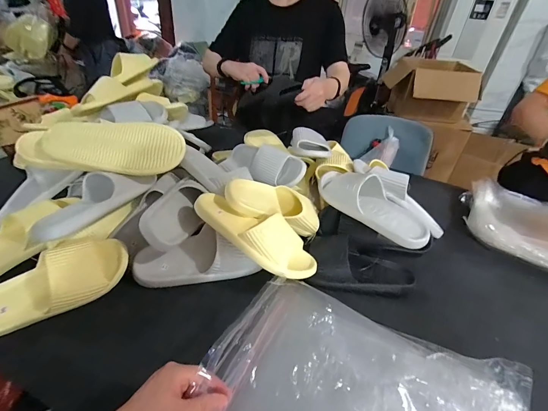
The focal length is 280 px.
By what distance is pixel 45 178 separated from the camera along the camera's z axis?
0.593 m

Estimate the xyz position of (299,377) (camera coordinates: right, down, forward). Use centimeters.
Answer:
(3.8, 25.3, 41.7)

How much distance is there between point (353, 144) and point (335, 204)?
3.590 ft

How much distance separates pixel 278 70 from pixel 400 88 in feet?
4.655

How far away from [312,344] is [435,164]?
7.130ft

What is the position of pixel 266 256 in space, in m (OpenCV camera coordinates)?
(-0.013, 0.091, 0.507)

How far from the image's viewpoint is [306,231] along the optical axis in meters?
0.658

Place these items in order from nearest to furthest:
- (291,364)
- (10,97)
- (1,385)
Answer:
1. (291,364)
2. (1,385)
3. (10,97)

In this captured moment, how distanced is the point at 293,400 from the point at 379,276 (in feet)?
0.969

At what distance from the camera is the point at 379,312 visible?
1.824ft

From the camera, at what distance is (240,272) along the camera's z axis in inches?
22.31

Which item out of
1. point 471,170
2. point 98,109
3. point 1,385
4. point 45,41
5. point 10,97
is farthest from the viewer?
point 471,170

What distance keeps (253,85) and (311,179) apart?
1.293ft

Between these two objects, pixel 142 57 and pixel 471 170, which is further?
pixel 471 170

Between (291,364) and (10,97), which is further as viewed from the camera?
(10,97)

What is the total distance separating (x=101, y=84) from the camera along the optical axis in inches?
28.41

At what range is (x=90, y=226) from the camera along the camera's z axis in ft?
1.766

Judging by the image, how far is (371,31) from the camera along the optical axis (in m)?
2.347

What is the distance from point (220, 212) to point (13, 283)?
359 millimetres

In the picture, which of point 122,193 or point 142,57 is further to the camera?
point 142,57

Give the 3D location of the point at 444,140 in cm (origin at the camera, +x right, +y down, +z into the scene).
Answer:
(127.5, -48.8, 212.6)

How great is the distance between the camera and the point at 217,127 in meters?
1.140

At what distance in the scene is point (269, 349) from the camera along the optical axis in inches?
18.01
